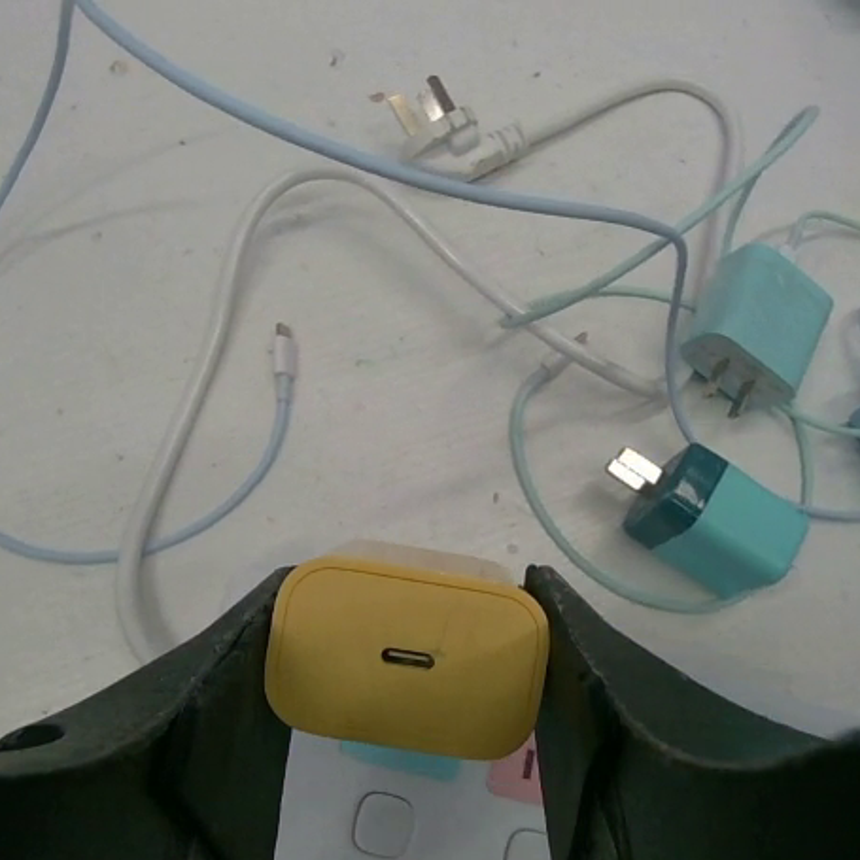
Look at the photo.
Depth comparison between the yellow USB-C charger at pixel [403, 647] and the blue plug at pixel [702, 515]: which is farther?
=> the blue plug
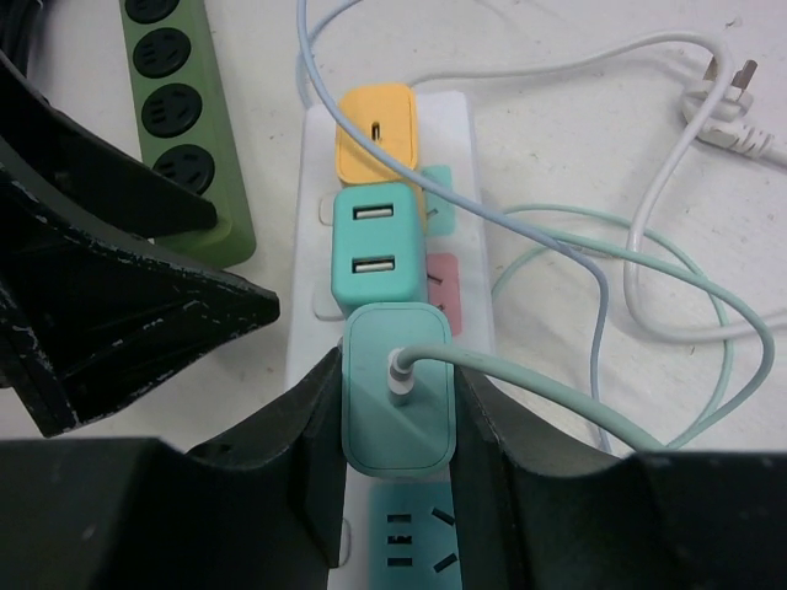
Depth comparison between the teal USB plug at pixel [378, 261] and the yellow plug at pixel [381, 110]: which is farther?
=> the yellow plug
